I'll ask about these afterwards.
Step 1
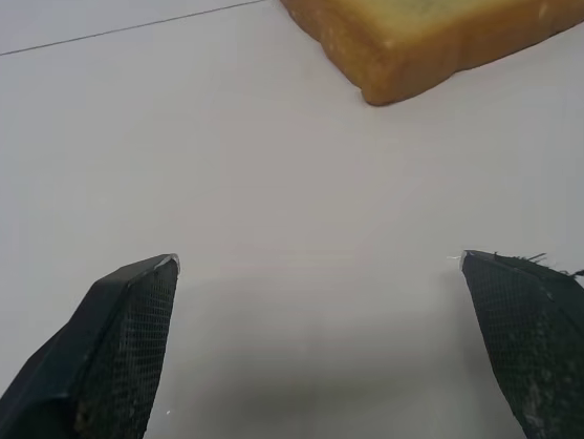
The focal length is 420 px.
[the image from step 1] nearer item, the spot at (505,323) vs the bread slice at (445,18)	the spot at (505,323)
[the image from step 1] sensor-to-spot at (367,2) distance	16.7 centimeters
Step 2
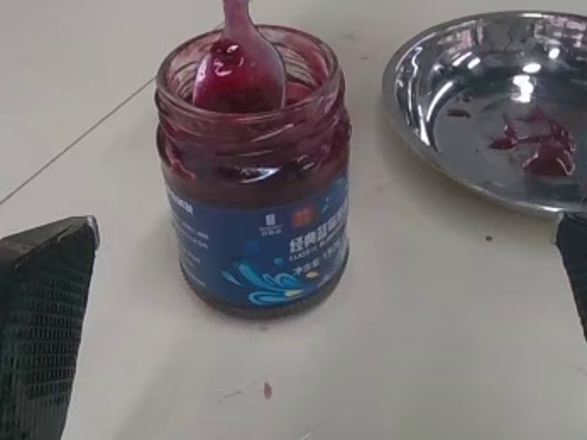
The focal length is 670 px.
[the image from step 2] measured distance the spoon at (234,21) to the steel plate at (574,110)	17.5 centimeters
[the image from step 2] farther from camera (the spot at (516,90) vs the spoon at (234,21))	the spot at (516,90)
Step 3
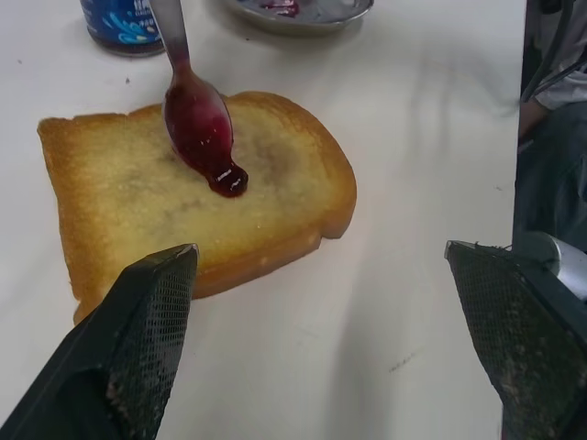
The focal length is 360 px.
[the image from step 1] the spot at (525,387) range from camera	7.4 centimeters
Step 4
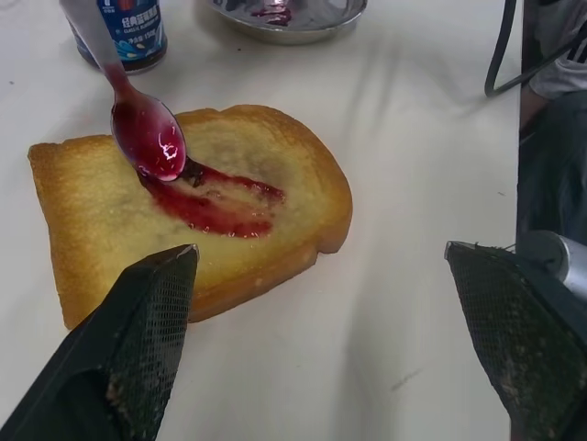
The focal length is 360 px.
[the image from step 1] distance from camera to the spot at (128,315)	7.0 centimeters
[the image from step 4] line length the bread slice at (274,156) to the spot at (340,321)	8.7 centimeters
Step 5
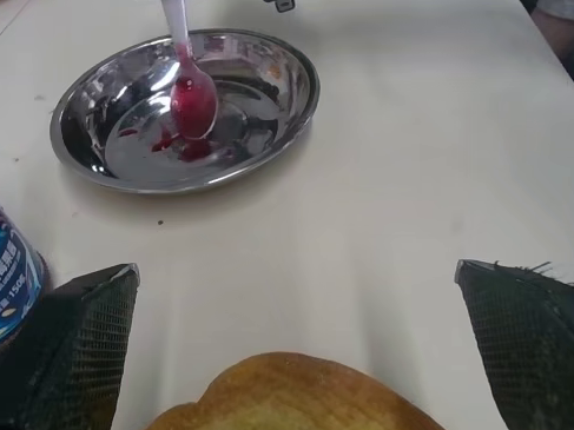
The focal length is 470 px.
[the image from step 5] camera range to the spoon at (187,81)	23.2 centimeters
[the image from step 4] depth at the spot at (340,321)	16.4 centimeters
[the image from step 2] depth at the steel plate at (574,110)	29.2 centimeters
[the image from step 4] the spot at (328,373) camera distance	15.0 centimeters
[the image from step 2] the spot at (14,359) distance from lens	7.1 centimeters
